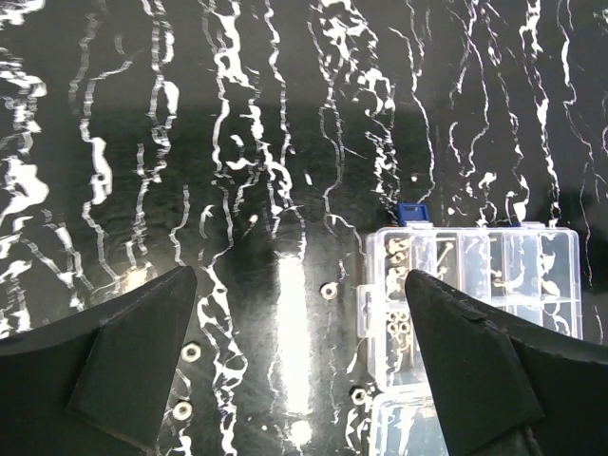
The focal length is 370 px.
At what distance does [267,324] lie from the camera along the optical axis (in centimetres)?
31.3

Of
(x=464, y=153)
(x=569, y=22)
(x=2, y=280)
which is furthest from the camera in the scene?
(x=569, y=22)

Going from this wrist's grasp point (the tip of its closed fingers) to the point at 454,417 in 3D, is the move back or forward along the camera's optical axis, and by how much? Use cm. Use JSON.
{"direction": "back", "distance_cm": 4.4}

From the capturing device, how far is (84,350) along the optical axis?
0.250 feet

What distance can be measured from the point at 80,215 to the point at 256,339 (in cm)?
17.1

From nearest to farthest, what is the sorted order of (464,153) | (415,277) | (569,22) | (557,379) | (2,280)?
(557,379) < (415,277) < (2,280) < (464,153) < (569,22)

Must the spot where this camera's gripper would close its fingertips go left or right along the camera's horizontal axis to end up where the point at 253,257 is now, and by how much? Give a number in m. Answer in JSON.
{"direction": "left", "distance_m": 0.042}

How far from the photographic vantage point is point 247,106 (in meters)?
0.32

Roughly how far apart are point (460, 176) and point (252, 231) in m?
0.21

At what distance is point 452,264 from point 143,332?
310mm

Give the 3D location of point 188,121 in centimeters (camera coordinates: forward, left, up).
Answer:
(30.6, 9.7, 9.2)

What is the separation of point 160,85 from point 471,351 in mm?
303

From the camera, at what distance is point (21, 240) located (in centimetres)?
27.5

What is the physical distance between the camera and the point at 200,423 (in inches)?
11.71

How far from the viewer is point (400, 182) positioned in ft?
1.13

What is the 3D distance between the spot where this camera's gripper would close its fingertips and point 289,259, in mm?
171

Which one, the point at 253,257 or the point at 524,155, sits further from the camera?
the point at 524,155

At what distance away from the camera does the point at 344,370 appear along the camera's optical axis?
326 mm

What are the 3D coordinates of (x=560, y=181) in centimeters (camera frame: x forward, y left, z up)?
(38.6, -26.9, 5.2)

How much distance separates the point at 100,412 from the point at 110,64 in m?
0.30

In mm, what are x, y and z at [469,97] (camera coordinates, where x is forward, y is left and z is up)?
(366, -164, 134)

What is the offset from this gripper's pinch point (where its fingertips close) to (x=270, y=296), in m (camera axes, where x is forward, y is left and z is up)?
(0.165, 0.028, -0.036)

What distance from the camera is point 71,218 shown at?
284 mm

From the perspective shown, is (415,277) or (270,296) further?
(270,296)

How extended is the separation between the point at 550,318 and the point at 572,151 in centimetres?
17.9

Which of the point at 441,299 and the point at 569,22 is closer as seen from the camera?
the point at 441,299

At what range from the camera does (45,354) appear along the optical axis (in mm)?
65
